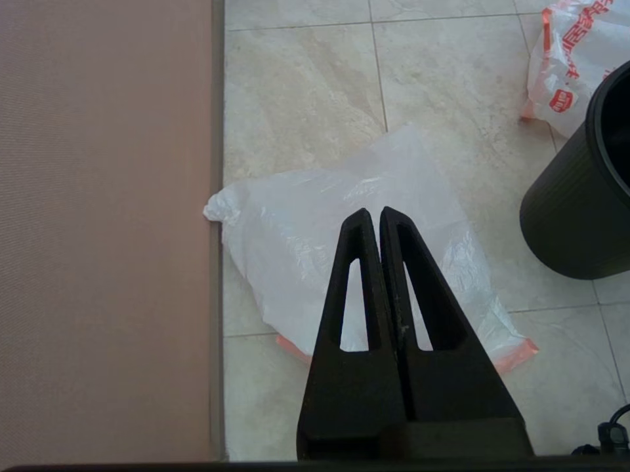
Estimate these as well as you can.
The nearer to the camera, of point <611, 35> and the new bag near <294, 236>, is the new bag near <294, 236>.
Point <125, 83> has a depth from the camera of 43.7 centimetres.
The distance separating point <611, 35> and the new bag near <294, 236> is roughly 60.4 centimetres.
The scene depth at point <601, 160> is 44.4 centimetres.
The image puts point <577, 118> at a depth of 68.7 centimetres.
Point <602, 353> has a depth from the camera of 64.9 centimetres.
